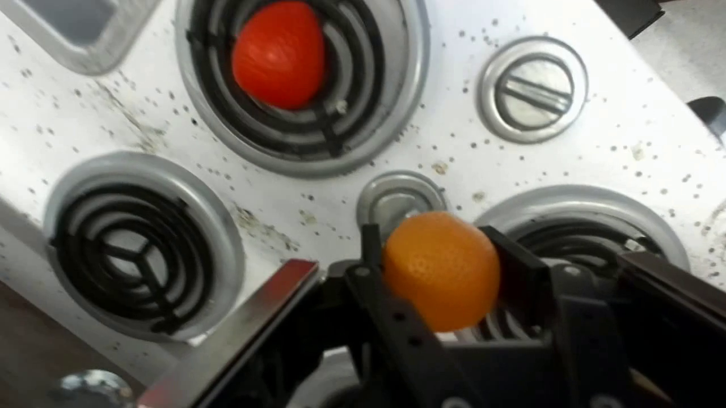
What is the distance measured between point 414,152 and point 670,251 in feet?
0.506

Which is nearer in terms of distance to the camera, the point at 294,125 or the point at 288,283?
the point at 288,283

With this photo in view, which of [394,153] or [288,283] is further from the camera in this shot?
[394,153]

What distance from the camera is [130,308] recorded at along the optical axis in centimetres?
29.5

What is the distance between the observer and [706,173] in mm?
227

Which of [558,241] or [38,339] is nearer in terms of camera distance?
[558,241]

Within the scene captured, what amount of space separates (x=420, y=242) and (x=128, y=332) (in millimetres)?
260

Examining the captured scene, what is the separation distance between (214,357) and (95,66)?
233 mm

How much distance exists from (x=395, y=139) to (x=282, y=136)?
6.4cm

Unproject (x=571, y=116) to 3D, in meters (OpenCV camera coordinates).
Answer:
(0.112, -0.047, 0.222)

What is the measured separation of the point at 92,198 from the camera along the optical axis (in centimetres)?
26.9

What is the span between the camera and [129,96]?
0.832 feet

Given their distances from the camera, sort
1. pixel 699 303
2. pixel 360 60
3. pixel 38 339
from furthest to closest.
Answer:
pixel 38 339 > pixel 360 60 > pixel 699 303

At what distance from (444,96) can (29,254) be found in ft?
1.032

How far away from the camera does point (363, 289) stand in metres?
0.113

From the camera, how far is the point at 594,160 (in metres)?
0.234

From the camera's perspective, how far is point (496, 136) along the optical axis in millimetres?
235

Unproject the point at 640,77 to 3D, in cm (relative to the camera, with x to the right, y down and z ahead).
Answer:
(14.4, -6.6, 21.5)

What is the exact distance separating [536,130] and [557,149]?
0.019 metres

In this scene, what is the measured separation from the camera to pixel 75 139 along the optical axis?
0.269 m

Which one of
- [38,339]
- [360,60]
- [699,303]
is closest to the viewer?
[699,303]

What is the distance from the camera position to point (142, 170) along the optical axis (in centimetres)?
26.2

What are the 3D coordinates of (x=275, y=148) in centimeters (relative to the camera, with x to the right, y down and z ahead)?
(-5.0, -3.2, 23.9)
